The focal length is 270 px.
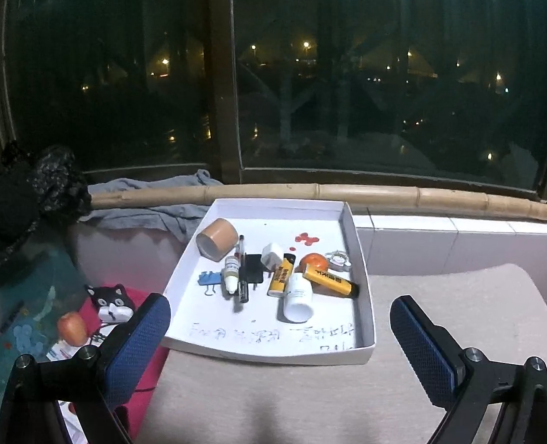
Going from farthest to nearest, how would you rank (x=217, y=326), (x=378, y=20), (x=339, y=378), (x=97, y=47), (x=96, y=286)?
(x=96, y=286) > (x=97, y=47) > (x=378, y=20) > (x=217, y=326) > (x=339, y=378)

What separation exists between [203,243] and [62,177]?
1.283 ft

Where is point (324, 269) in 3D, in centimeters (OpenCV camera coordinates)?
(7.1, 6.6, 36.5)

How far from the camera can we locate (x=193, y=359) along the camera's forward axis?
0.896 ft

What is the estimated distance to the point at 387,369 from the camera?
0.249m

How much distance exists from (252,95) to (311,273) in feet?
1.215

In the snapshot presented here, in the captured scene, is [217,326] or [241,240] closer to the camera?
[217,326]

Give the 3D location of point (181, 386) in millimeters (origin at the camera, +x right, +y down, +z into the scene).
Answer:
(-104, 182, 241)

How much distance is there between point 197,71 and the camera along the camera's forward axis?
1.643ft

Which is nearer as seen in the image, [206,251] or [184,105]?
[206,251]

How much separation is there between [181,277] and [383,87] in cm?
50.7

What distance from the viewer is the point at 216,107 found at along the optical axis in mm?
499

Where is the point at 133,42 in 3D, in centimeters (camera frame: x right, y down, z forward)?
(-33.7, -42.9, 46.4)

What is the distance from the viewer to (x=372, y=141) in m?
0.518

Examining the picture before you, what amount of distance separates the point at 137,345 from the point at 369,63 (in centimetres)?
56.0

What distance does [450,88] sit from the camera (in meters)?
0.426

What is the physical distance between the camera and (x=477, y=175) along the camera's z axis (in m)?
0.509

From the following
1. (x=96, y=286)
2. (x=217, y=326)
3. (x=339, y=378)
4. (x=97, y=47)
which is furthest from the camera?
(x=96, y=286)

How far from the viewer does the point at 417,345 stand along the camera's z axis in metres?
0.078

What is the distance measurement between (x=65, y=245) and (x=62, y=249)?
20mm

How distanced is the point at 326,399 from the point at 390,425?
0.250ft

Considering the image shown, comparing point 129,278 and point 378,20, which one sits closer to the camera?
point 378,20

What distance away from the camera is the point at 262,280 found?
372 mm
